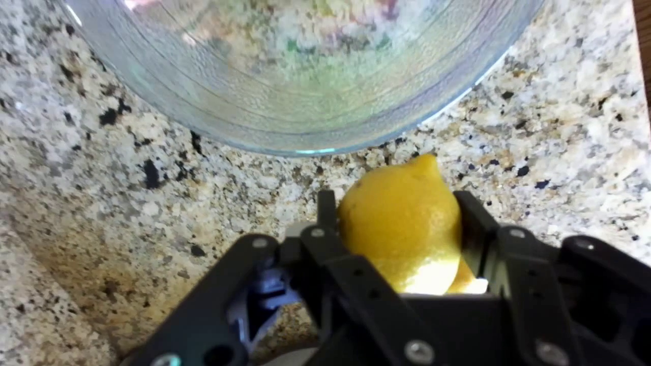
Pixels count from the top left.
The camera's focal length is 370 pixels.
sensor-to-held lemon near (x=402, y=224) distance: 0.141 m
pixel (x=177, y=327) z-depth: 0.083 m
viewer distance to pixel (x=456, y=96): 0.215 m
foreground pick, pixel (x=481, y=347) vs pixel (x=72, y=147): pixel (x=481, y=347)
farther from camera (pixel (x=144, y=128) vs pixel (x=185, y=312)): pixel (x=144, y=128)
